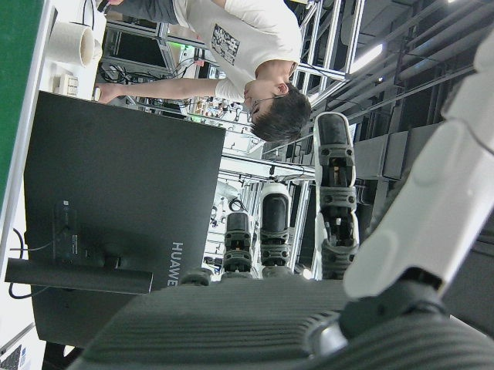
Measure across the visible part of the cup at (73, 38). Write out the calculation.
True size ≈ 8.5 cm
Opposite edges: (69, 62), (77, 23)
Size in the image = √((77 - 69)² + (62 - 23)²) = 40 px
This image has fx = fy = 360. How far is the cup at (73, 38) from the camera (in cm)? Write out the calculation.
Distance from the camera = focal length · true size / size in the image = 360 · 8.5 / 40 = 76.5 cm
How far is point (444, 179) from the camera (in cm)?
7.0
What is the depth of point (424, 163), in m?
0.075
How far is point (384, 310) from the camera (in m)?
0.069
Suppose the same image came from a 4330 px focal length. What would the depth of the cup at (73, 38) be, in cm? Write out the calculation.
Distance from the camera = focal length · true size / size in the image = 4330 · 8.5 / 40 = 920.1 cm
